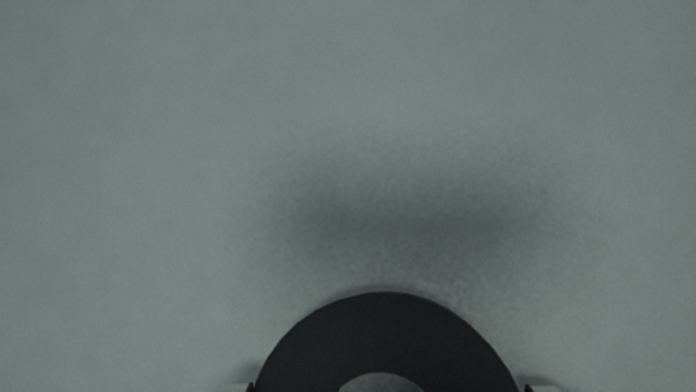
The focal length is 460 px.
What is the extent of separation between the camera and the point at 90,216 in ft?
0.526

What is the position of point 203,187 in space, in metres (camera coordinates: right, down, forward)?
(-0.049, -0.003, 0.155)

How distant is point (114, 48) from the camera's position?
6.73 inches

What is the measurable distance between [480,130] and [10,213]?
166 mm

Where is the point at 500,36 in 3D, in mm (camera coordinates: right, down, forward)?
(49, -51, 148)

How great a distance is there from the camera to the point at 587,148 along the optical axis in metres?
0.138

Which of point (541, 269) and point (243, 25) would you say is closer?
point (541, 269)

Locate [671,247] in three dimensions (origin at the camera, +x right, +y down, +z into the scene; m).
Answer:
(0.091, 0.015, 0.130)

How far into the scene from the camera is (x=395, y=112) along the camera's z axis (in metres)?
0.149

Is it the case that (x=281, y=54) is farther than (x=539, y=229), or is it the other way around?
(x=281, y=54)

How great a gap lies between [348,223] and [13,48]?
0.149 m

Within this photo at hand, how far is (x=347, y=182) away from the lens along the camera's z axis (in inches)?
5.82

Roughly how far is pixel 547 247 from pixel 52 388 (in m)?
0.164

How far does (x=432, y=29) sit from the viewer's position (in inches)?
6.00

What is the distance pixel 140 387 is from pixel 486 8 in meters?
0.165

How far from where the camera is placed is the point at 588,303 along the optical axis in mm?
131

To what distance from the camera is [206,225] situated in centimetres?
15.3

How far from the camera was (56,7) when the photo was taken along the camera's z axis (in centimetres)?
17.8

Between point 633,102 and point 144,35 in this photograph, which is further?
point 144,35

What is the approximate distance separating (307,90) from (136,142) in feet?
0.208

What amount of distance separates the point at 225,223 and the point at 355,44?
74 millimetres
